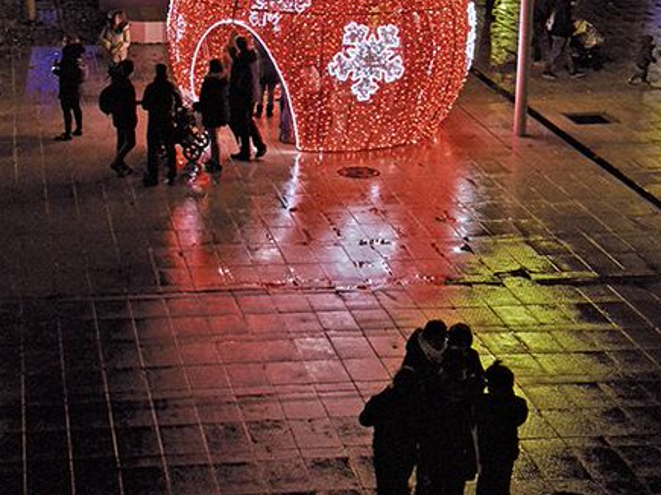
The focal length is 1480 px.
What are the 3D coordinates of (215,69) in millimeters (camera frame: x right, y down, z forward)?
(-1274, -1973, 16264)

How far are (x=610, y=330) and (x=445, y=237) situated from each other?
8.44ft

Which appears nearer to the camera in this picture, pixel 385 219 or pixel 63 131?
pixel 385 219

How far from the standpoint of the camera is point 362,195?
15.8 meters

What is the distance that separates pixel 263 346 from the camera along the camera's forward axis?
11.8 meters

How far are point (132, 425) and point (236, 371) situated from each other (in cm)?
119

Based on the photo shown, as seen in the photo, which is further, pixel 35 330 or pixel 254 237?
pixel 254 237

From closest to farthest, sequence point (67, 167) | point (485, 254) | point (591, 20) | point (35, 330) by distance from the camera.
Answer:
point (35, 330), point (485, 254), point (67, 167), point (591, 20)

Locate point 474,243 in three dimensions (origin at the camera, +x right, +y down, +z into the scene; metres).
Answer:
(1.37, -0.05, 14.41)

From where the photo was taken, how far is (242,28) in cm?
1712

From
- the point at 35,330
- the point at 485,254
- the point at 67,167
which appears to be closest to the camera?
the point at 35,330

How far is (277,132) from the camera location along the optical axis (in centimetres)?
1823

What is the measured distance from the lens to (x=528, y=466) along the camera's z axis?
10061mm

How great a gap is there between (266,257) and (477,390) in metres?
5.49

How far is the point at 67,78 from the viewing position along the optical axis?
1755 centimetres

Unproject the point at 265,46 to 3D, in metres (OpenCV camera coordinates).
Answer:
(-0.76, -2.34, 17.11)

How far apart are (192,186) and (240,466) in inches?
262

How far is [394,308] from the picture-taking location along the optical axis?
1268 centimetres

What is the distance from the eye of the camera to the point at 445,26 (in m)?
17.3

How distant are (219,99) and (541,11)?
26.2 feet

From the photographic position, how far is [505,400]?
8701 millimetres

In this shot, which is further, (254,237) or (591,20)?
(591,20)

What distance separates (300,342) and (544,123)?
26.8ft
